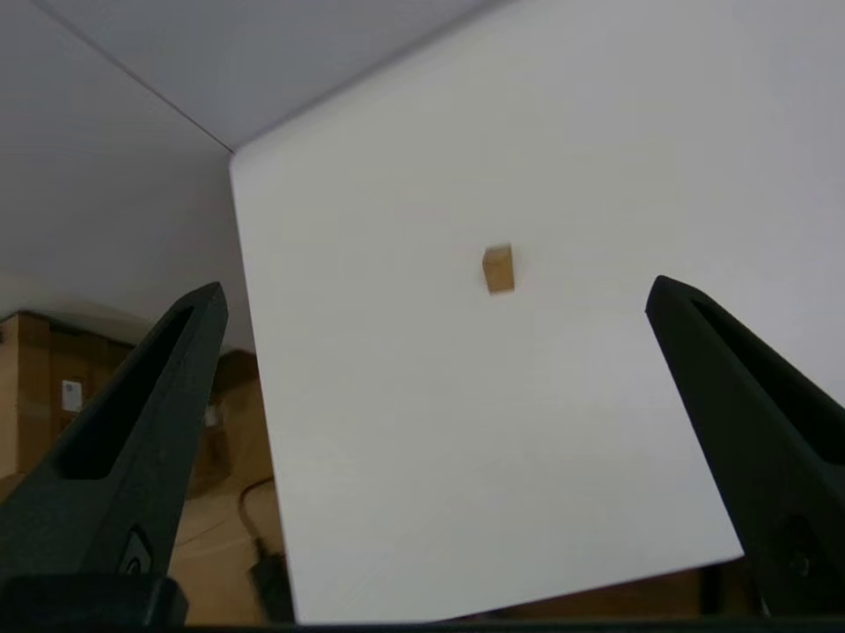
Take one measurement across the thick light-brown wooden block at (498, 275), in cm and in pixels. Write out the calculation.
Physical size ≈ 4.5 cm
Edges: (496, 246), (500, 292)
Size in the image = sqrt((500 - 496)^2 + (292 - 246)^2) = 46 px
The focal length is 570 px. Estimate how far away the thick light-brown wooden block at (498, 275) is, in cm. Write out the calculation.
Distance = focal length * physical size / size in the image = 570 * 4.5 / 46 = 55.8 cm
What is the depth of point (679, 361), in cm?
11.5
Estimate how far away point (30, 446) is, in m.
1.009
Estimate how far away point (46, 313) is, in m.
1.105
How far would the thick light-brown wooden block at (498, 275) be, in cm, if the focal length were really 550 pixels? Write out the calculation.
Distance = focal length * physical size / size in the image = 550 * 4.5 / 46 = 53.8 cm
